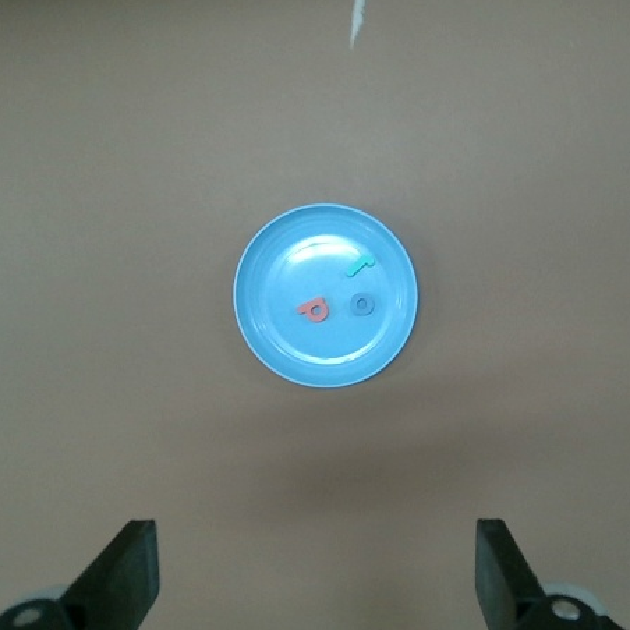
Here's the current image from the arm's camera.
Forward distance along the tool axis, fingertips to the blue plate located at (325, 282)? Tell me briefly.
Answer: I'd say 43.5 cm.
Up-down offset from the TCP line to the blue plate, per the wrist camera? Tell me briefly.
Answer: Shift 7.3 cm up to line up.
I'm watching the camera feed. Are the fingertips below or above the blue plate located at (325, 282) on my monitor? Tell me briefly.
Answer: In the image, the fingertips are below the blue plate located at (325, 282).
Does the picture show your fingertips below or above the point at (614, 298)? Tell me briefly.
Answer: The fingertips appear below the point at (614, 298) in the picture.
